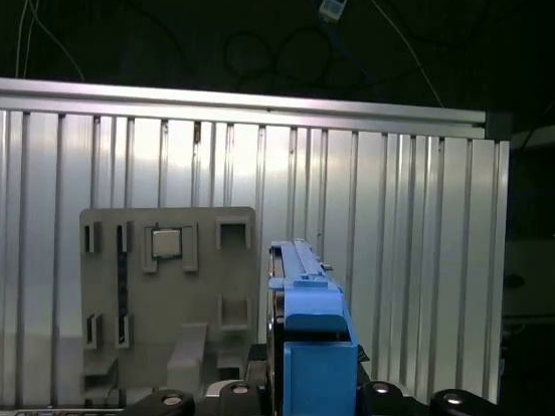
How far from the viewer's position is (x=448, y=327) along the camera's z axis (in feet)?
1.753

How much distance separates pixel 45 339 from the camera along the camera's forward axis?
0.473 m

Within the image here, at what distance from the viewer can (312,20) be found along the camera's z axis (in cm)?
136.3

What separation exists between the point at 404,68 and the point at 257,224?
114.7 cm

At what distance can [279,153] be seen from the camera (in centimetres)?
50.4

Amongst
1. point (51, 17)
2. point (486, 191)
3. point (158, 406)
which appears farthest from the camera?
point (51, 17)

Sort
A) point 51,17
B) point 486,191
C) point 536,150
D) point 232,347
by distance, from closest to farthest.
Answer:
point 232,347 → point 486,191 → point 51,17 → point 536,150

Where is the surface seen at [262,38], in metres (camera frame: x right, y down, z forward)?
(-0.049, -0.573, 1.346)

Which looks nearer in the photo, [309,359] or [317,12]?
[309,359]

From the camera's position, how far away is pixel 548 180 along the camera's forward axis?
4.790 feet

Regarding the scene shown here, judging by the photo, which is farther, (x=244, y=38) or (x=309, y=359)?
(x=244, y=38)

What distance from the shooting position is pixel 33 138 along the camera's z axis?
468mm

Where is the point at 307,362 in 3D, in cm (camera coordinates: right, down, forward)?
(0.8, 4.2, 10.8)

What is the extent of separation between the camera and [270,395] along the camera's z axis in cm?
11.7

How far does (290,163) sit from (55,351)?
0.366 meters

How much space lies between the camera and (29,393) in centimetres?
47.2

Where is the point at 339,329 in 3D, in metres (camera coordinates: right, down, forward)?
(0.017, 0.034, 0.112)

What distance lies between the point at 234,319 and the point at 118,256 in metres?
0.156

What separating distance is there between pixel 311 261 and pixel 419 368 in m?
0.460

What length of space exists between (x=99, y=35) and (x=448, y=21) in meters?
1.210

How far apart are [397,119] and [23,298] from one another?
515mm

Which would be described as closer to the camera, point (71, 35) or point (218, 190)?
point (218, 190)

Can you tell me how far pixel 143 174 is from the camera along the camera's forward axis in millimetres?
484
